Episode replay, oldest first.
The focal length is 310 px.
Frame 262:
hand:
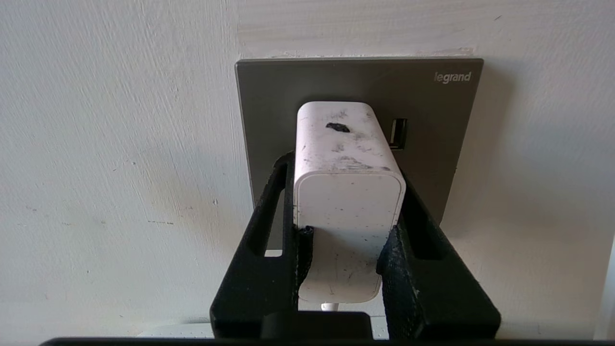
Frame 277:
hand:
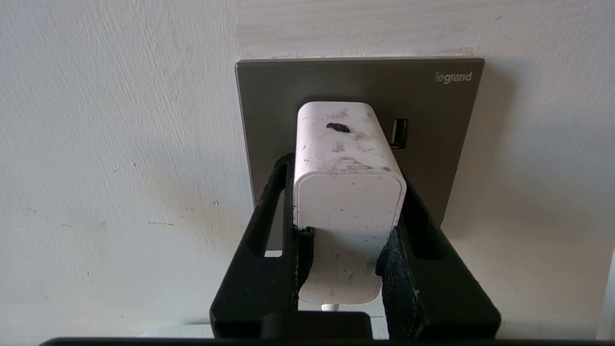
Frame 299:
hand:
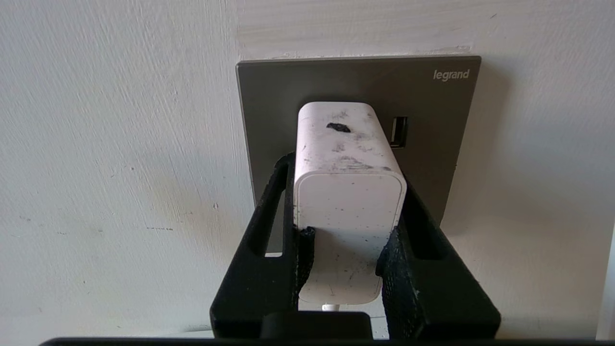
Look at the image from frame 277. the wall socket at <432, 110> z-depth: 12.9cm
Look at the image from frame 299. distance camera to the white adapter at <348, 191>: 9.0cm
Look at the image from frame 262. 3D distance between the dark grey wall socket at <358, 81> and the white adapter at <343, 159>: 4.6cm
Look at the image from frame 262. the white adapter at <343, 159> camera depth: 9.2cm
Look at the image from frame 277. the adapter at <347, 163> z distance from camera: 9.0cm
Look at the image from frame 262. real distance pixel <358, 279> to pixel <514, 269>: 12.7cm
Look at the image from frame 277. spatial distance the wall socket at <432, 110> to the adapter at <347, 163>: 6.1cm
